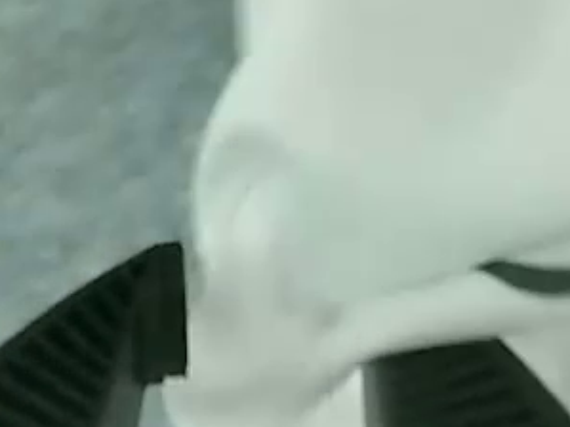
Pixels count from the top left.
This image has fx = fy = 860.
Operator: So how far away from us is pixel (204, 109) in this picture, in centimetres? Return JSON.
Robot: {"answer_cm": 18.9}
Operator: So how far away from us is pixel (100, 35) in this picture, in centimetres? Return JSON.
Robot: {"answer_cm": 18.5}
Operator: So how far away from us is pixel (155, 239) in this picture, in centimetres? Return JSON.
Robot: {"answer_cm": 20.0}
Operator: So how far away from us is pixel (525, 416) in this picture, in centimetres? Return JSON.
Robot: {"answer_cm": 9.5}
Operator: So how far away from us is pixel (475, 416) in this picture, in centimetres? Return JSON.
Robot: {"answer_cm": 9.6}
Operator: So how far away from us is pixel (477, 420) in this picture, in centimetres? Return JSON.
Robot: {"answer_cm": 9.5}
